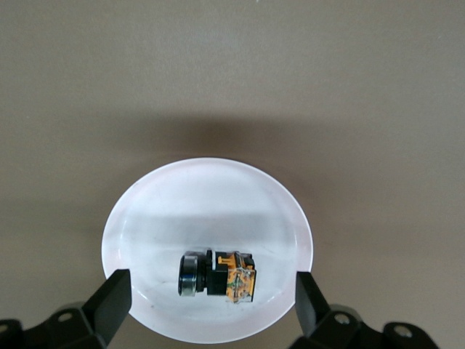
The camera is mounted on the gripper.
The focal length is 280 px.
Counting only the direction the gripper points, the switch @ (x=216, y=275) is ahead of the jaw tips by 7.1 centimetres.
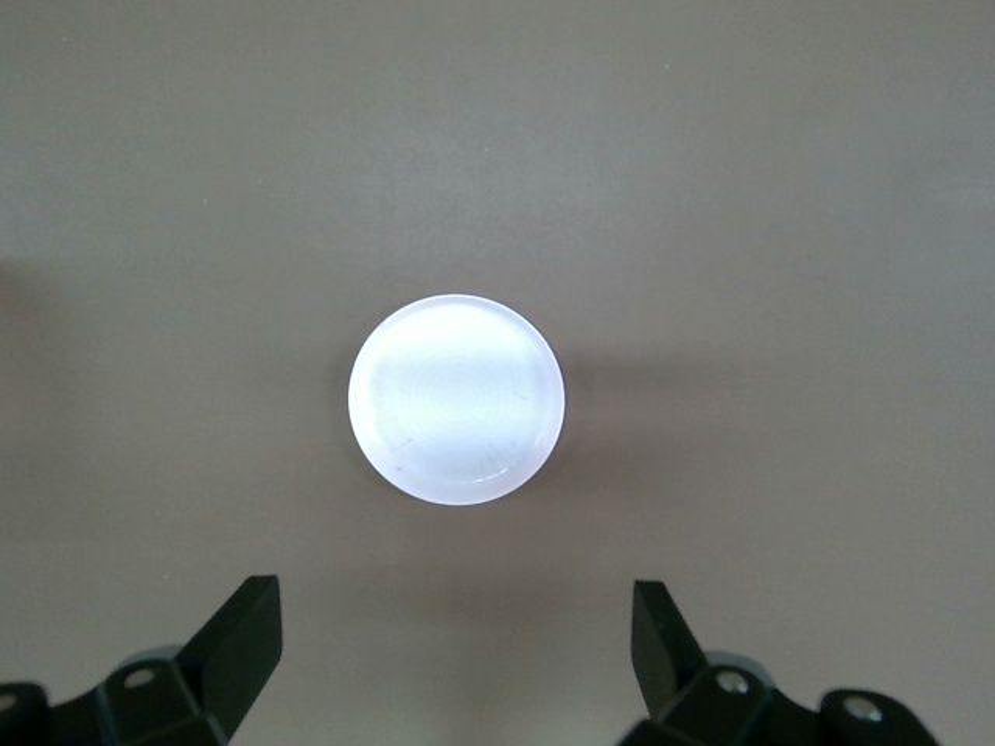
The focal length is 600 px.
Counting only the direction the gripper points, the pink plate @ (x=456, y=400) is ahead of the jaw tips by 37.1 centimetres.
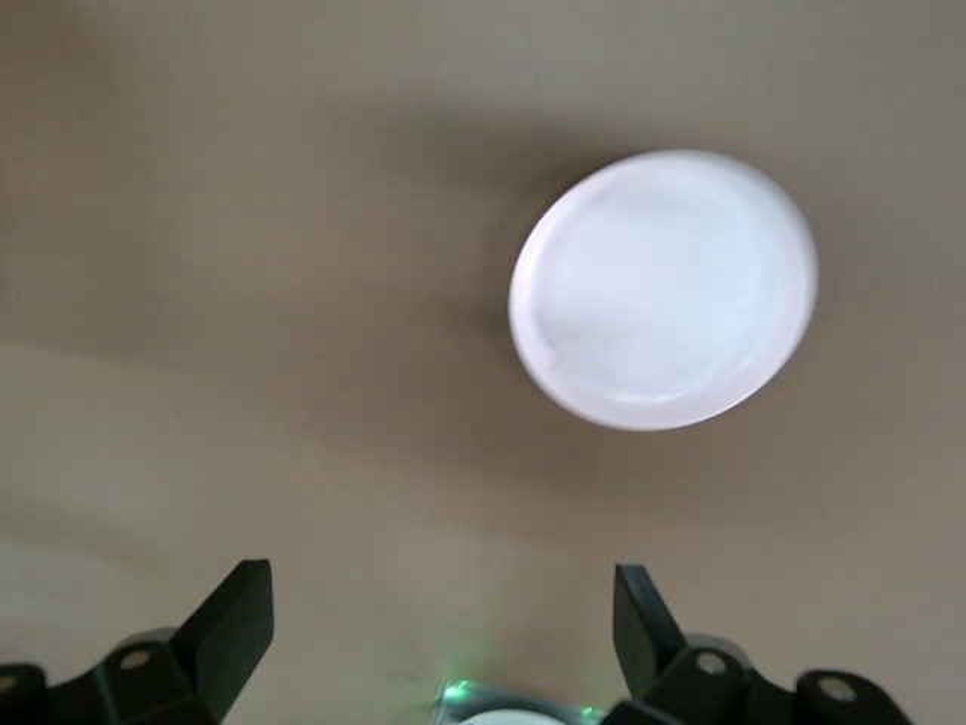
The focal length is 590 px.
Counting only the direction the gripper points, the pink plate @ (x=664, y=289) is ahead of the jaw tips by 23.1 centimetres.
